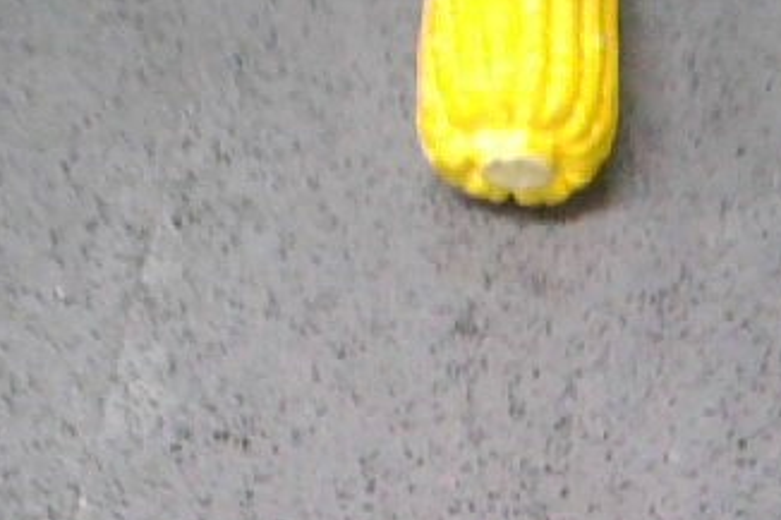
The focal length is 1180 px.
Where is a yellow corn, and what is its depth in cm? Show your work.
Position in the image: (521, 8)
Endpoints: (425, 14), (616, 14)
Apparent size = 616 - 425 = 191 px
Real size ≈ 4.9 cm
Distance from the camera = focal length × real size / apparent size = 1180 × 4.9 / 191 = 30.3 cm
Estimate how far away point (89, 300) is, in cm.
29.8
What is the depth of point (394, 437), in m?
0.277
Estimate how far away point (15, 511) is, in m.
0.268
